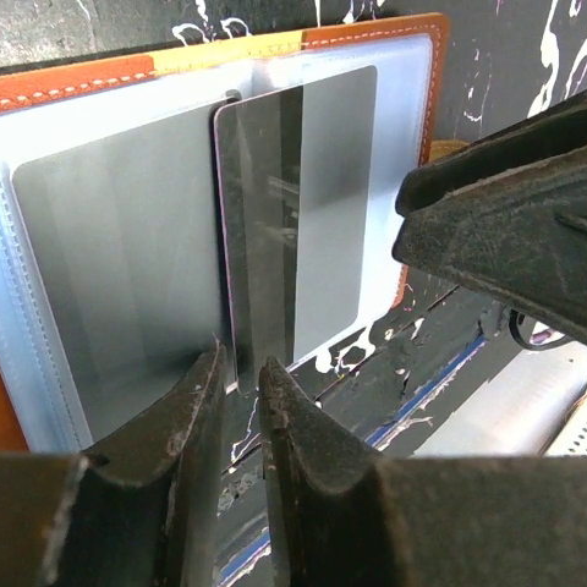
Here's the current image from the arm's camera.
Q: If the gripper drifted off the tucked card @ (118,281) and ended up over the grey card @ (325,208), which way did it drift, left or right?
1. left
2. right
A: 2
Q: If the tucked card @ (118,281) were knocked directly away from the grey card @ (325,208), would it slide toward the left or right edge of the picture?
1. right
2. left
A: 2
